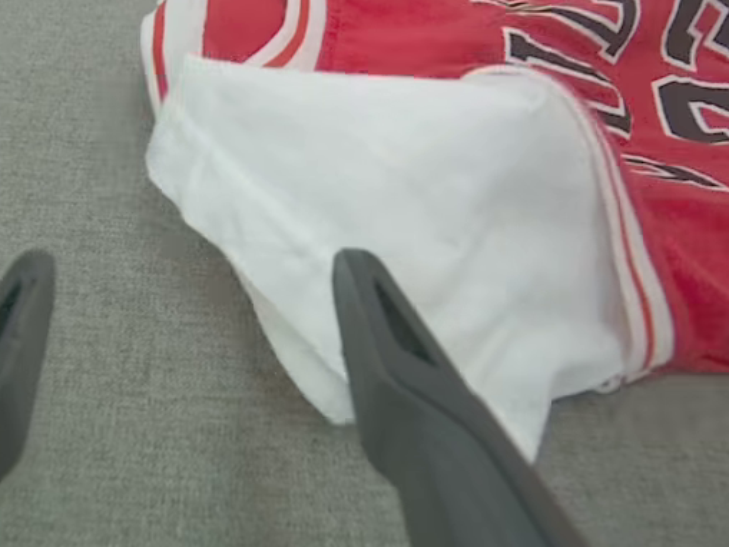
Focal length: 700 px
Q1. Say how far the white sleeve seen at (413, 208) is from the surface at (497, 269). Give it in millimeters. Digits only.
A1. 24

Q2. Say how far the surface at (592, 294) is from the surface at (530, 254). Give it in millimeters. Digits only.
A2. 18

Q3. Say how far the surface at (257, 443) is from the surface at (490, 477). Give it in millimeters. Digits only.
A3. 87

Q4. Say how far the surface at (708, 334) is from the surface at (474, 129). Give it in millimeters. Digits only.
A4. 90

Q5. How much distance separates the camera from the white sleeve seen at (413, 208), in millimeters? Digits only.
A5. 148

Q6. What's the camera's distance to the surface at (257, 443), in millimeters? Digits only.
A6. 152

Q7. Please tell me the depth of the surface at (708, 334) as seen from the camera. Give it in millimeters. Digits only.
A7. 198

Q8. The surface at (474, 129) — depth, in millimeters? Digits only.
A8. 151

